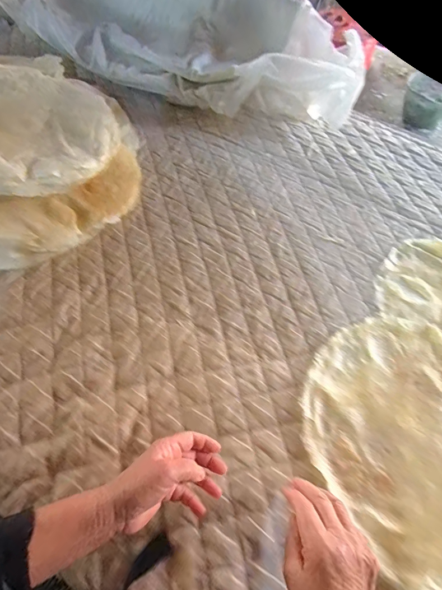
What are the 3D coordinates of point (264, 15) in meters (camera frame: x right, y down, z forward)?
(0.110, -0.707, 0.830)

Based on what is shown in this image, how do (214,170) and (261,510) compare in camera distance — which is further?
(214,170)

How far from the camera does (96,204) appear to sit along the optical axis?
0.63 metres

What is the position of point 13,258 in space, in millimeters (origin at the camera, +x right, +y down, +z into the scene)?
(-360, -64, 561)

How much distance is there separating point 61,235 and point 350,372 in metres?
0.54

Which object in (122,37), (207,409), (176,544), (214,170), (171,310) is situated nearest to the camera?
(176,544)

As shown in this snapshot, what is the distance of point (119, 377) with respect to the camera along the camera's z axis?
490mm

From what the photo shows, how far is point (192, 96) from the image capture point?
77.7cm

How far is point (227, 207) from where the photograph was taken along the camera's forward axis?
0.67m

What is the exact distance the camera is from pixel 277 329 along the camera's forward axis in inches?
21.77

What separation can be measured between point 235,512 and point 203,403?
0.14 meters

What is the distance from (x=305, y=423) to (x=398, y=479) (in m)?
0.13

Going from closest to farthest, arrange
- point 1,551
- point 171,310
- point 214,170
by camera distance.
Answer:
point 1,551 < point 171,310 < point 214,170

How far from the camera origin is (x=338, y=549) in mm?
313

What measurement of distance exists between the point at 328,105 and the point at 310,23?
199 millimetres

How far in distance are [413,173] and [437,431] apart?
0.55 m

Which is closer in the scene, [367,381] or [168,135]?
[367,381]

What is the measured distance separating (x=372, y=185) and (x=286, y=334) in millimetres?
412

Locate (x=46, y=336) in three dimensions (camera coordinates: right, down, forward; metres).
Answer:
(-0.274, 0.065, 0.513)

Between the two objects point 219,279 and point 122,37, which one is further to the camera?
point 122,37

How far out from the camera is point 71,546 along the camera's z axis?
31.1cm

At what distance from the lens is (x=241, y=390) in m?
0.49

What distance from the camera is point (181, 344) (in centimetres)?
52.3
